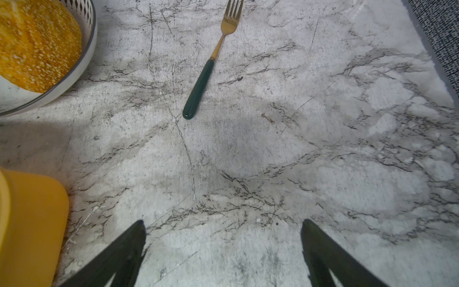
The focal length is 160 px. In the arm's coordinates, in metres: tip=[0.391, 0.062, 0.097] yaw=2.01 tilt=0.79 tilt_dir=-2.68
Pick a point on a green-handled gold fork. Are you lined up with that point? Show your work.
Green-handled gold fork: at (211, 61)
Going straight down, the gripper lands at: (226, 216)
Gap right in the image ≈ -0.021 m
Gap up in the image ≈ 0.182 m
Image right, in the arm's axes = (cos(yaw), sin(yaw)) = (cos(2.01), sin(2.01)) = (-0.425, 0.905)
Image up, in the arm's axes = (-sin(yaw), cos(yaw)) = (-0.905, -0.425)
Move = gap right × image right + gap up × image up = -0.021 × (-0.425, 0.905) + 0.182 × (-0.905, -0.425) = (-0.156, -0.096) m
New position = tip + move = (0.391, 0.062) + (-0.156, -0.096) = (0.235, -0.034) m
Length of the move = √((-0.156)² + (-0.096)²) = 0.183 m
Lined up (within 0.02 m)? 0.183 ≥ 0.02, so no
